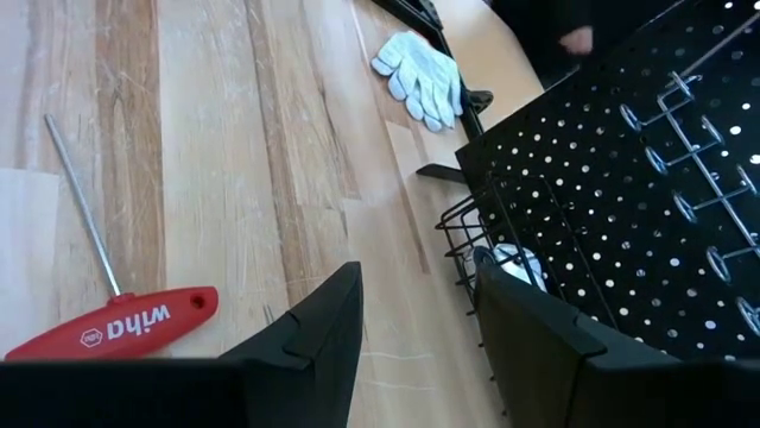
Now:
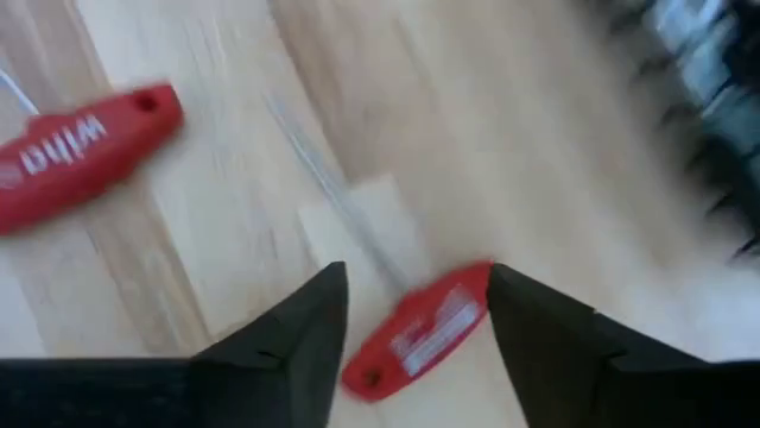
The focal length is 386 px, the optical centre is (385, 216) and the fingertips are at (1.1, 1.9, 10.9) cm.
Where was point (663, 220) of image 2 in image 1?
out of view
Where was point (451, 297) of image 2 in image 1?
out of view
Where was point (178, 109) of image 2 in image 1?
[216, 310]
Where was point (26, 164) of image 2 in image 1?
[108, 331]
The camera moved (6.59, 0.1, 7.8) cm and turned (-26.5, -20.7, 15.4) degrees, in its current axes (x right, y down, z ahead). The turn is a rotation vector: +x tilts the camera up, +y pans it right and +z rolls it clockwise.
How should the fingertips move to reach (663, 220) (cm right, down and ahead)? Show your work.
Match in image 1: out of view, so can't triangulate
Depth by eye ≈ 21.2 cm
Right of the camera ≈ 15.4 cm
Down from the camera ≈ 0.3 cm
Offset = (right, down, depth) − fingertips = (15.4, 0.3, 21.2) − (1.1, 1.9, 10.9) = (14.3, -1.6, 10.3) cm
Between the fingers? no
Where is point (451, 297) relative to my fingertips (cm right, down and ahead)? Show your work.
Match in image 1: out of view, so can't triangulate
Depth by eye ≈ 15.1 cm
Right of the camera = (x − centre x) × depth ÷ focal length = (451 − 385) × 15.1 ÷ 386 = 2.6 cm
Down from the camera = (y − centre y) × depth ÷ focal length = (297 − 216) × 15.1 ÷ 386 = 3.2 cm
Offset = (right, down, depth) − fingertips = (2.6, 3.2, 15.1) − (1.1, 1.9, 10.9) = (1.5, 1.3, 4.2) cm
Between the fingers? no
